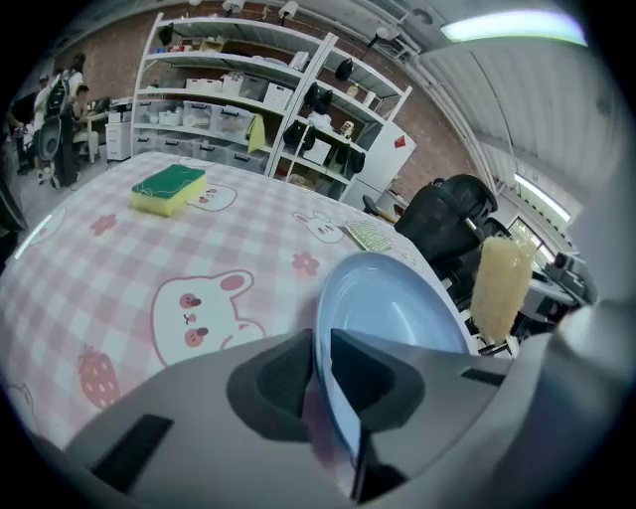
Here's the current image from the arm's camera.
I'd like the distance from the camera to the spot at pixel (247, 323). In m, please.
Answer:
Around 0.103 meters.
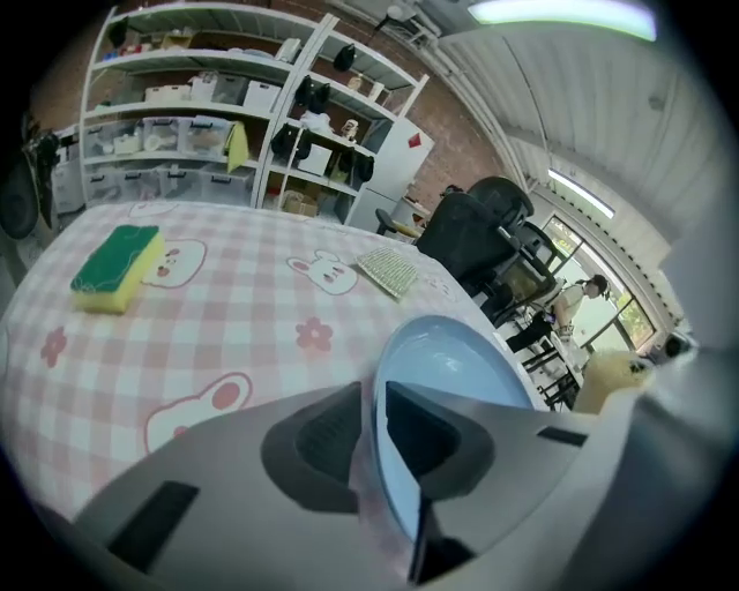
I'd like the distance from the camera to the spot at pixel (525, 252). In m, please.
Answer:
Around 0.742 meters.
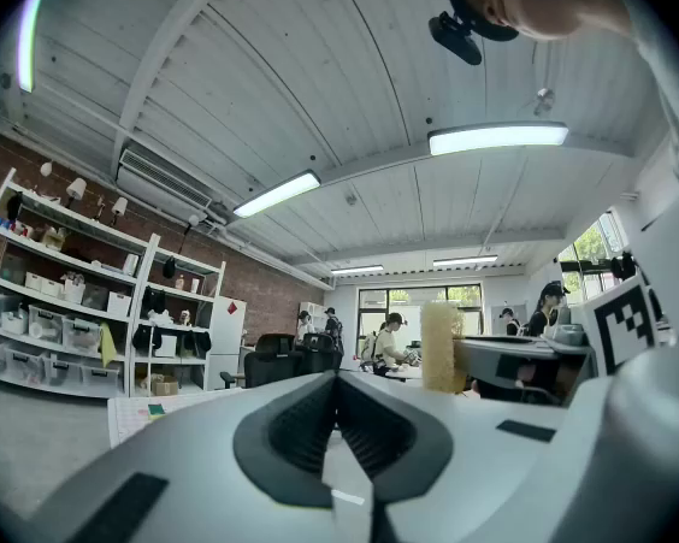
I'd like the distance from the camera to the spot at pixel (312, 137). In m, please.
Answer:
Around 1.485 meters.
